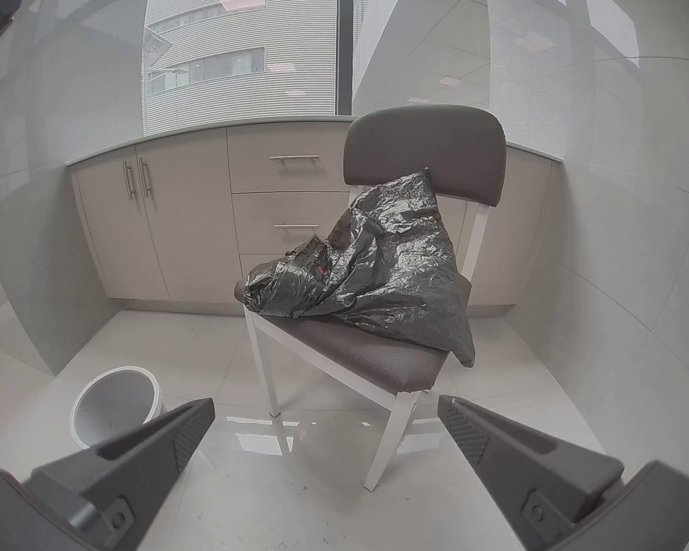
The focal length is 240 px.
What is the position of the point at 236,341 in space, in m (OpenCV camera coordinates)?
(-0.431, 0.268, 0.877)

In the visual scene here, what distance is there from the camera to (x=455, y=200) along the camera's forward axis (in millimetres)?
788

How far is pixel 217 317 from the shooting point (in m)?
1.002

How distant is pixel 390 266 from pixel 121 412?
74.5 centimetres

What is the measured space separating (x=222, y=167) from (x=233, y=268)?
0.375 metres

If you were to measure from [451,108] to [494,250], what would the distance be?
660 mm

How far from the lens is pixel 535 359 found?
2.792 ft

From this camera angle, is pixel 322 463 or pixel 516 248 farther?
pixel 516 248

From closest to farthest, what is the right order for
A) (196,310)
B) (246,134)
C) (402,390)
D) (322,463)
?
1. (402,390)
2. (322,463)
3. (246,134)
4. (196,310)

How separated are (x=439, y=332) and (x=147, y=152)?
1.016m

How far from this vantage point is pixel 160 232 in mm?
759

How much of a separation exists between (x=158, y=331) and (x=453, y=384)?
1226mm

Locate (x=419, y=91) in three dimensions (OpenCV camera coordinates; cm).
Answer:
(41.0, -95.9, 104.0)

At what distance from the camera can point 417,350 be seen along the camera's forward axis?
279 millimetres

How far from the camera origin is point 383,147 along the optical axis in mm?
533

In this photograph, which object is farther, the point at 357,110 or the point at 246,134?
the point at 357,110

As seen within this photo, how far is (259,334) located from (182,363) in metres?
0.530

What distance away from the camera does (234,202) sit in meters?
0.742

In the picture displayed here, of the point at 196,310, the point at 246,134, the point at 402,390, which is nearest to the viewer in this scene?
the point at 402,390

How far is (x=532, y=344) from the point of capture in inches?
35.68

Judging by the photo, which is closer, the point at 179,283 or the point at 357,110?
the point at 179,283

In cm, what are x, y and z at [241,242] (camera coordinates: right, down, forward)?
(-37.0, -12.3, 81.0)

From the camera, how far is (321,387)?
727 mm
